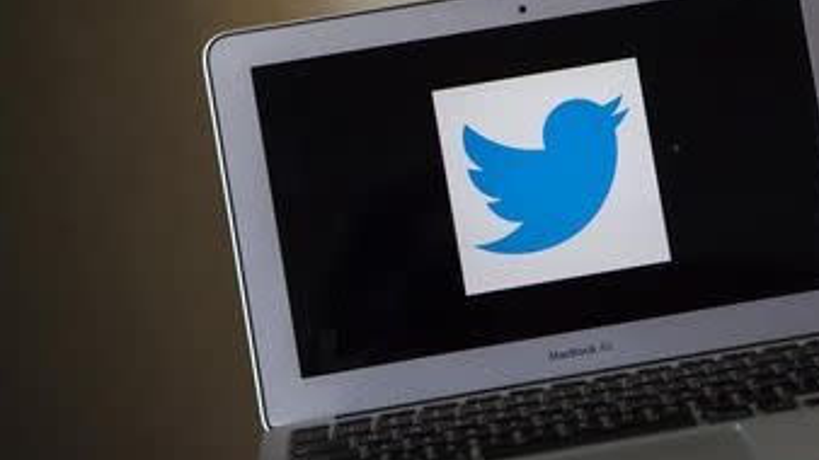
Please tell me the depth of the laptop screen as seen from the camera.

about 107.0 centimetres

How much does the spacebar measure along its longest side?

about 9.0 centimetres

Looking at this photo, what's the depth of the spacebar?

about 97.9 centimetres

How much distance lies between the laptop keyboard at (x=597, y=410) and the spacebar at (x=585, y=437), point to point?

about 2.9 centimetres

